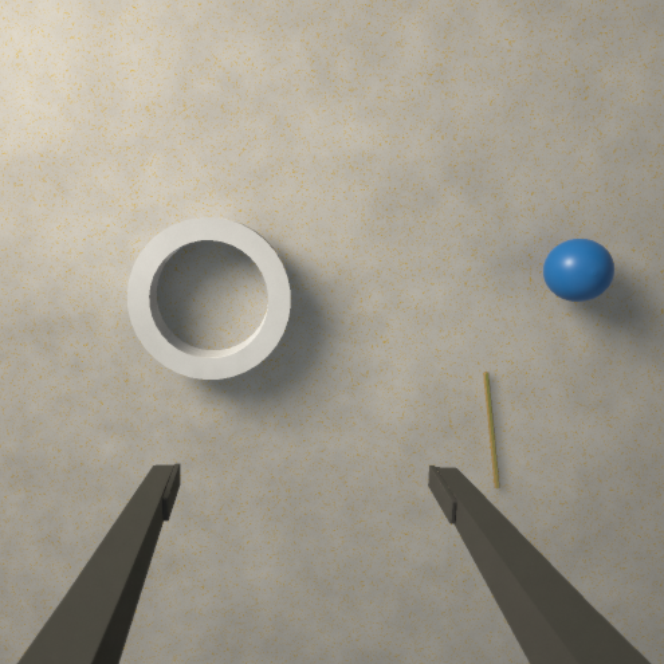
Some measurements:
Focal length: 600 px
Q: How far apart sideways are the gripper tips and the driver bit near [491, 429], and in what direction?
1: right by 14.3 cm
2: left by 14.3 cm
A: 1
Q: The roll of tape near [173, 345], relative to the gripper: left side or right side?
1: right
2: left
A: 2
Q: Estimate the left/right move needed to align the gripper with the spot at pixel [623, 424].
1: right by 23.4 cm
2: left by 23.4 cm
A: 1
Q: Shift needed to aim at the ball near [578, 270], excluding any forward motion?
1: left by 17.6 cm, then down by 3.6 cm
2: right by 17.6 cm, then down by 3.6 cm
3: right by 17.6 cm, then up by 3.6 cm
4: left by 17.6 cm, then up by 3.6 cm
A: 3
